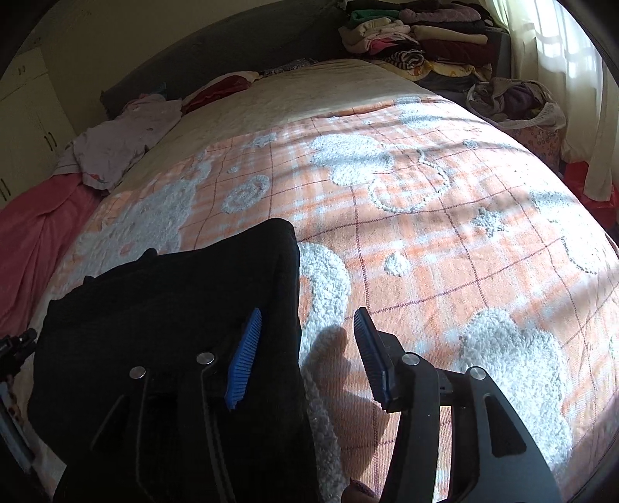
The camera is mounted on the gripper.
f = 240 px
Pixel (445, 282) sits 13.5 cm from the camera.
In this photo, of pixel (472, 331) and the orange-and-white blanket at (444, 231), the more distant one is the orange-and-white blanket at (444, 231).
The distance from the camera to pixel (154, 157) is 59.9 cm.
